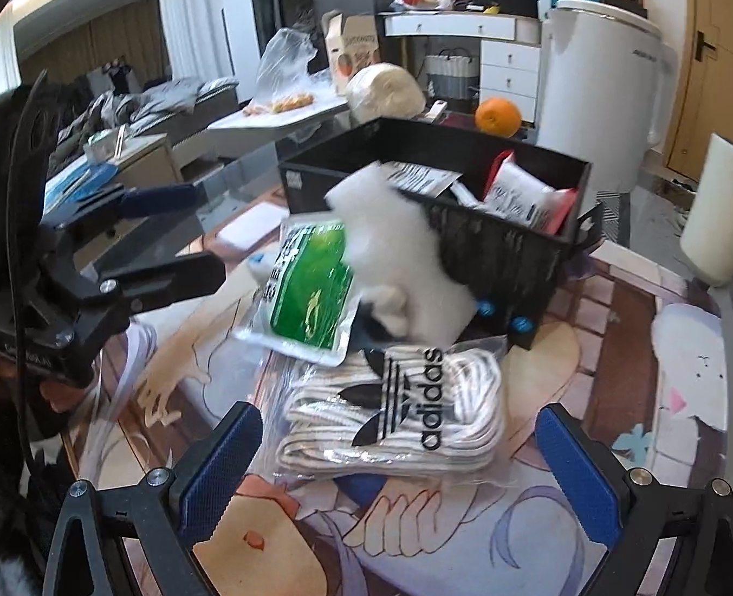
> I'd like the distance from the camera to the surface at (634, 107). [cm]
Roughly 22.3 cm.
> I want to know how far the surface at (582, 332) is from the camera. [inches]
Roughly 6.7 in.
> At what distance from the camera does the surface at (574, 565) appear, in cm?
Roughly 8.4 cm.
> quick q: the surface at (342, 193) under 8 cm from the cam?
No.
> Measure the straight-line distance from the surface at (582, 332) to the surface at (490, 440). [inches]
Roughly 4.0 in.
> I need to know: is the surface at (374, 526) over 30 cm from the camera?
No.
